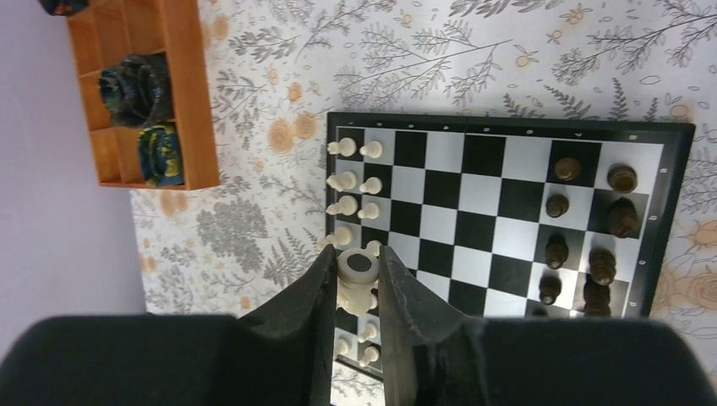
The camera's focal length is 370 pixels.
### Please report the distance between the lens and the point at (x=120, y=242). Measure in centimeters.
68.2 centimeters

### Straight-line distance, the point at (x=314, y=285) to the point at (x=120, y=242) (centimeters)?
73.4 centimeters

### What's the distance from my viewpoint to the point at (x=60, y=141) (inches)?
23.0 inches

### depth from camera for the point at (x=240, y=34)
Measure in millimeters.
428 millimeters

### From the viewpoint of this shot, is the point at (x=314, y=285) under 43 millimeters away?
no

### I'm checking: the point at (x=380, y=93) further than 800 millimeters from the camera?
no

